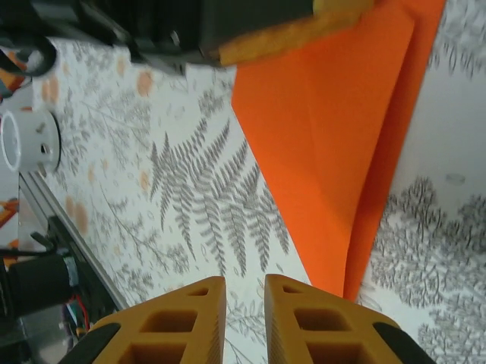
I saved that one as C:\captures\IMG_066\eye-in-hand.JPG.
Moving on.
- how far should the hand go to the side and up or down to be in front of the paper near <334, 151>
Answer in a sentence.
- Move the gripper 1.6 inches to the right and 0.9 inches up.
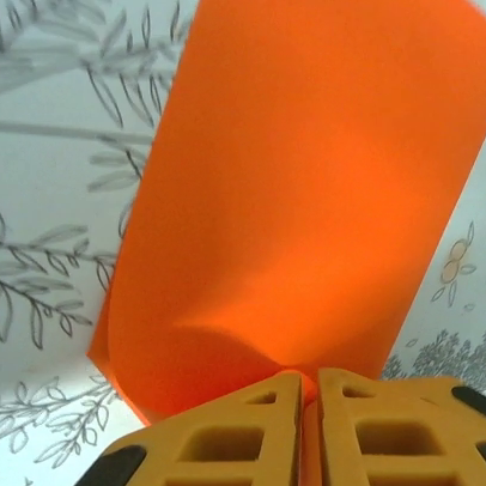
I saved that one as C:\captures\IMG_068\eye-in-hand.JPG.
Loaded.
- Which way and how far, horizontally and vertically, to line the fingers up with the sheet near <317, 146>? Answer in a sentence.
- Shift it 0.1 inches to the right and 1.6 inches up.
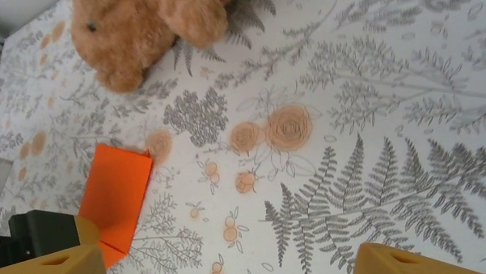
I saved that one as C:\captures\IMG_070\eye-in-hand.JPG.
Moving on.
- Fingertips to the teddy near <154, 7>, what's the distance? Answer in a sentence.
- The teddy near <154, 7> is 10.8 inches away.
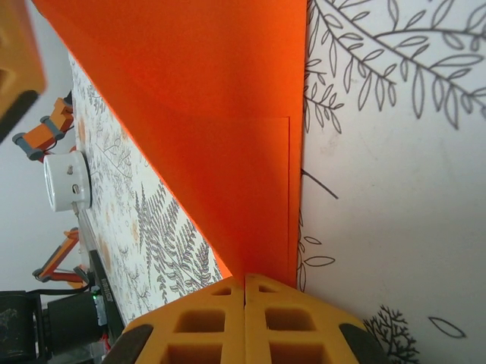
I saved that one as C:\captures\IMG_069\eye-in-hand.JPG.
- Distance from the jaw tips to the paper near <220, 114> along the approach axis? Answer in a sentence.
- That'd be 0.4 inches.
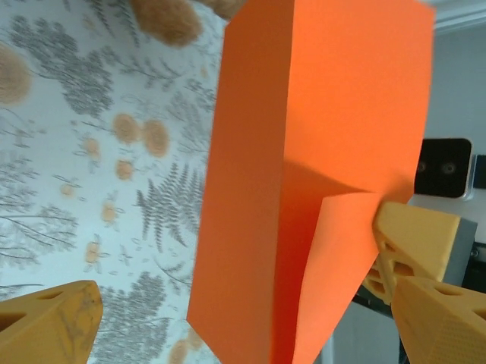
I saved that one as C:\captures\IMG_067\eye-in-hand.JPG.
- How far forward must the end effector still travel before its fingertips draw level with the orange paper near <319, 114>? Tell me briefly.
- The orange paper near <319, 114>: 1.8 inches.
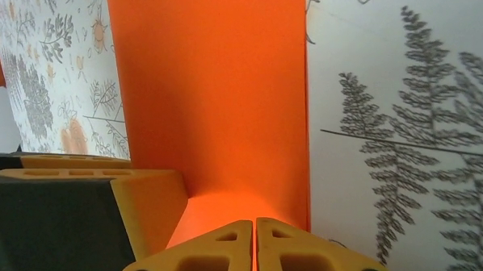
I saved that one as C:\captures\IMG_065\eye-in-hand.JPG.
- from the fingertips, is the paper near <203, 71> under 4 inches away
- Yes
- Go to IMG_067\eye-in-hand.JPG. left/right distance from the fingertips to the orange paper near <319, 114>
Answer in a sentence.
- It comes to 1.1 inches to the right.
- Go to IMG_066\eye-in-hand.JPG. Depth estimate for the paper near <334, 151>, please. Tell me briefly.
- Looks like 5.4 inches.
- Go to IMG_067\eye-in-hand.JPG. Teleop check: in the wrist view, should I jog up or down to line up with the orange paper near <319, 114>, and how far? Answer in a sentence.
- I'd say 1.8 inches up.
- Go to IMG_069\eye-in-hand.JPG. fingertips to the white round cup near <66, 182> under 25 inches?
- Yes
